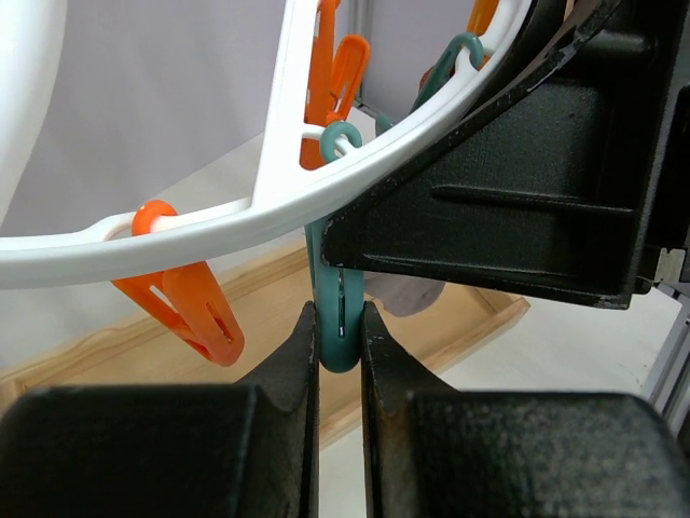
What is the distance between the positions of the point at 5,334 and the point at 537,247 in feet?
2.11

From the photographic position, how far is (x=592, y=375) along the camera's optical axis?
0.53 m

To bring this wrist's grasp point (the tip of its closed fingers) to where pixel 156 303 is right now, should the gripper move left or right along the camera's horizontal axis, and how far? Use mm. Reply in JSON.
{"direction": "left", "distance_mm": 55}

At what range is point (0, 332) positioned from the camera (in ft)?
1.73

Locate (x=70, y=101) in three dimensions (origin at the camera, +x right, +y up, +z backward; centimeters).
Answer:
(-32.8, 18.9, -49.2)

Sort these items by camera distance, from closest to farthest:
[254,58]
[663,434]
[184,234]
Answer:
1. [663,434]
2. [184,234]
3. [254,58]

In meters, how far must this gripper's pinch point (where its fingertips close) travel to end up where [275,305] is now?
0.42

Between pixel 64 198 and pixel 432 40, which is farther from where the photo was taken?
pixel 432 40

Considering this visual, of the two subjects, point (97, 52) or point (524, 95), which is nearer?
point (524, 95)

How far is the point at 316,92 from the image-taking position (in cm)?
16.3

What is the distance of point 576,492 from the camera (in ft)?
0.10

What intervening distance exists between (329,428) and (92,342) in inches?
11.26

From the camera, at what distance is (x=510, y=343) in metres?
0.55

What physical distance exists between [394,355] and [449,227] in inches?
1.48

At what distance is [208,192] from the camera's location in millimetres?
678

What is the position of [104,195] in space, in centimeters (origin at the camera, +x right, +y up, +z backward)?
(-34.9, 9.5, -59.6)

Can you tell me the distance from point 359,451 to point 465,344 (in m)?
0.17

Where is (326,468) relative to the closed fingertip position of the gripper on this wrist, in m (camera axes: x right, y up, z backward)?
(-0.023, -0.206, -0.305)

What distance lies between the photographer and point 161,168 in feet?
2.11

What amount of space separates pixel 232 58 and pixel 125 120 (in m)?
0.18

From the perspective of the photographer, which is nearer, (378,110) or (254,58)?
(254,58)

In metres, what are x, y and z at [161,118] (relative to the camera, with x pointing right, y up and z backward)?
(-0.266, 0.204, -0.592)

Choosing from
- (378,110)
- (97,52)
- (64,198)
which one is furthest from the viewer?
(378,110)

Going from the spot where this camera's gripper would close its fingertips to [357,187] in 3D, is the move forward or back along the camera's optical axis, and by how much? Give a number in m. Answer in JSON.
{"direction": "back", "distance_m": 0.038}

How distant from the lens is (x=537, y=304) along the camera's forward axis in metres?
0.58

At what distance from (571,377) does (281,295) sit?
0.39m

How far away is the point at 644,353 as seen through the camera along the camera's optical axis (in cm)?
55.0
